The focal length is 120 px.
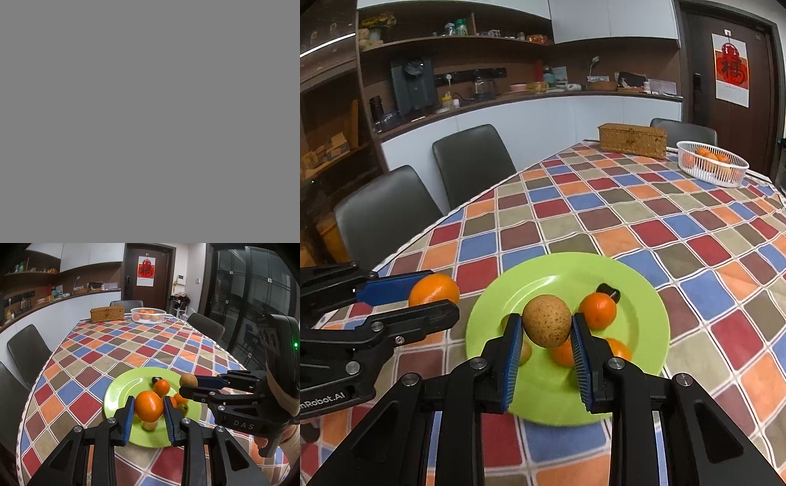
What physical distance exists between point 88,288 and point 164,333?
1712 mm

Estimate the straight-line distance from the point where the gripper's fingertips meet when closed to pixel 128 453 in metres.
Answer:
0.129

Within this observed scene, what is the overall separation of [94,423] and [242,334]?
161.9 cm

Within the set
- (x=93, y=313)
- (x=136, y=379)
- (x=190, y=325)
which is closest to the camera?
(x=136, y=379)

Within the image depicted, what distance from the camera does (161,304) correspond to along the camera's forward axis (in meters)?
2.153

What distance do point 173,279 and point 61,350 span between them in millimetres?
2261

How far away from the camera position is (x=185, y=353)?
17.89 inches

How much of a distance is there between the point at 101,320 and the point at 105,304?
1057 millimetres

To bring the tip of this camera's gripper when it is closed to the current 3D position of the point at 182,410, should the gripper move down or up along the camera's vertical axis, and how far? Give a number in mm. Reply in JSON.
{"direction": "down", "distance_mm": 48}

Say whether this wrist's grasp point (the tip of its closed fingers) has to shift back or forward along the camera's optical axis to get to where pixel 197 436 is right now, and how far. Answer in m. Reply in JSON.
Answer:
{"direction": "back", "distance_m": 0.069}

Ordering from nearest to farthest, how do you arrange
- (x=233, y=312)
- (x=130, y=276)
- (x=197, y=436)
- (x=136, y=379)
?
(x=197, y=436) → (x=136, y=379) → (x=233, y=312) → (x=130, y=276)

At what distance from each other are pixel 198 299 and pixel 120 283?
1.363m

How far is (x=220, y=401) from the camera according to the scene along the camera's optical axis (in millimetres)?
98

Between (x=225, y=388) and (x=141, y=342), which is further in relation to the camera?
(x=141, y=342)

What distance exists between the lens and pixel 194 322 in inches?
30.86

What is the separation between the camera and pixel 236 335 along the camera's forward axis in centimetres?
113.0

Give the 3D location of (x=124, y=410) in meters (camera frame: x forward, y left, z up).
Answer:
(0.096, 0.021, -0.036)

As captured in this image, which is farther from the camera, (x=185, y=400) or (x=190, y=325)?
(x=190, y=325)

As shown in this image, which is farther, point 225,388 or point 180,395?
point 225,388

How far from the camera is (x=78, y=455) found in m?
0.044

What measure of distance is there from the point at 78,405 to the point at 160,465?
223 mm

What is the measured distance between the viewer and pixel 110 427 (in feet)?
0.236

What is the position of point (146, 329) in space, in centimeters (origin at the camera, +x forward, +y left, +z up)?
(64.6, 1.4, 24.0)

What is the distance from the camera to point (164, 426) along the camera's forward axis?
21.4cm

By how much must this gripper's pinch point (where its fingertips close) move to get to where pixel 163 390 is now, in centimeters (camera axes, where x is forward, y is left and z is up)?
(12.3, -3.1, -1.0)

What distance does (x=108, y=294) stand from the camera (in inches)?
55.09

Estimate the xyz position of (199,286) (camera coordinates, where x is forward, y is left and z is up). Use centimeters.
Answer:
(141.7, -85.6, 141.9)
